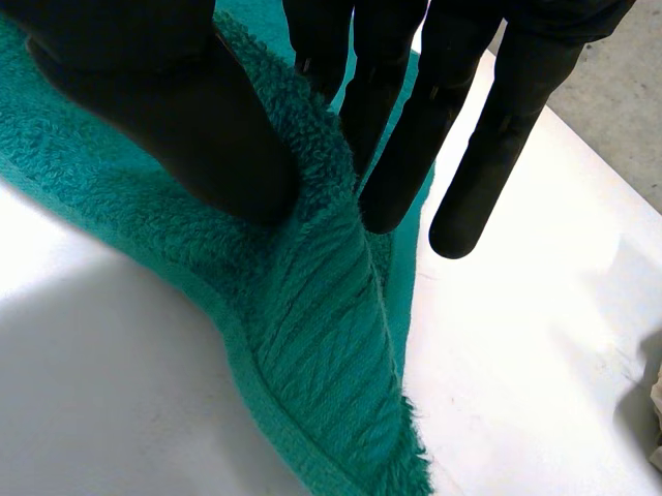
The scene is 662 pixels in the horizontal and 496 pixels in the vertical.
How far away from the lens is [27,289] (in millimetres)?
123

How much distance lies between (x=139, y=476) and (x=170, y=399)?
0.071ft

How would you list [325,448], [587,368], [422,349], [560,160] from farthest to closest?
[560,160], [587,368], [422,349], [325,448]

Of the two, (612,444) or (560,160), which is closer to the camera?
(612,444)

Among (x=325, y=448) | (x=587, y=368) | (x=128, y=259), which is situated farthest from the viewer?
(x=587, y=368)

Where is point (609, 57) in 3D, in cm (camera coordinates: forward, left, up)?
(49.8, -34.8, 23.1)

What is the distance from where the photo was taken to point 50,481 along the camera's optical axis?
10.0cm

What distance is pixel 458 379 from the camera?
17.8 cm

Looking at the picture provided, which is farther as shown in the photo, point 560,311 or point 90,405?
point 560,311

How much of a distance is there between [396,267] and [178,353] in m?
0.107

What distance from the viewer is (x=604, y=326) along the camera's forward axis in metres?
0.267

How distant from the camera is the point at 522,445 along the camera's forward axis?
0.174m

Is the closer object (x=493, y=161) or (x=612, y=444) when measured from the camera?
(x=493, y=161)

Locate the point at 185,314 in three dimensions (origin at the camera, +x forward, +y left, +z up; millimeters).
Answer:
(139, 48, -24)

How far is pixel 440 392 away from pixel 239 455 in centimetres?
8.8

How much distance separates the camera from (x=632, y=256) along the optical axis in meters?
0.370

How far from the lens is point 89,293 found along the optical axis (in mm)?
130

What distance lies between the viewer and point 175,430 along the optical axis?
11.9 centimetres

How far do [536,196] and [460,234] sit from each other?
0.256 meters

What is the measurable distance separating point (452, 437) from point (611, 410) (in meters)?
0.121

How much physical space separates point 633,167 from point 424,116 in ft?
1.792

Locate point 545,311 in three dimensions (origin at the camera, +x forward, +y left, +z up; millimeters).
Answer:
(243, -131, -40)

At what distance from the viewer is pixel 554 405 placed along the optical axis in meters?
0.199
